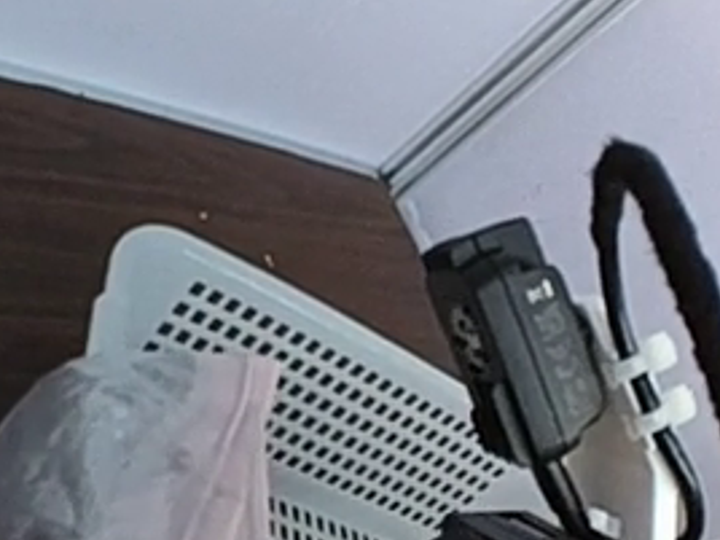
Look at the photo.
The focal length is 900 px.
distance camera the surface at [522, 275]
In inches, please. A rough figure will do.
~8 inches.
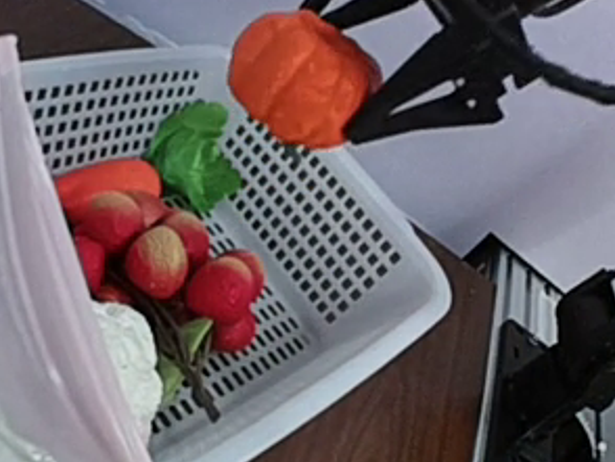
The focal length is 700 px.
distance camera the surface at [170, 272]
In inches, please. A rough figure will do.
~15 inches.
